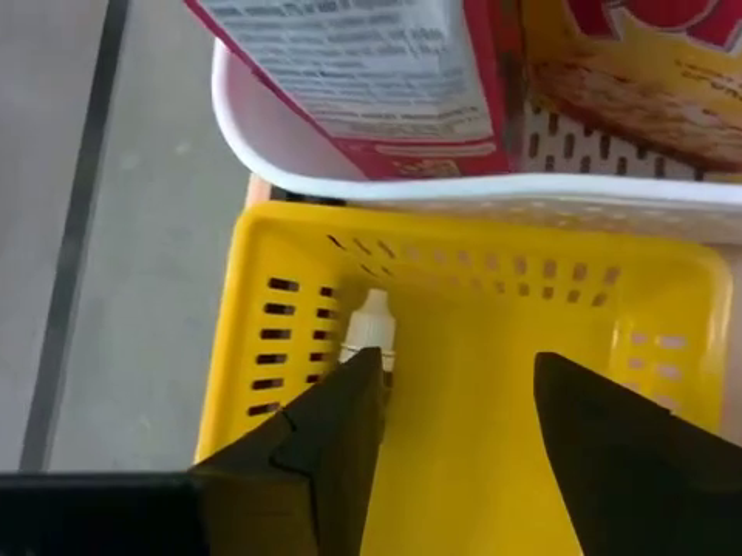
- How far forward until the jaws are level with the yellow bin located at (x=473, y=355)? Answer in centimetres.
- 4.5 cm
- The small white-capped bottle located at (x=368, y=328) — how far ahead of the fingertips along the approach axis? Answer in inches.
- 1.9 in
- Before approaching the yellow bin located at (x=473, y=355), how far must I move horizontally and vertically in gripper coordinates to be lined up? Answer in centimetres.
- 0.9 cm to the right and 2.1 cm down
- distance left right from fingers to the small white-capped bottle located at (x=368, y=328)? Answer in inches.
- 1.0 in to the left
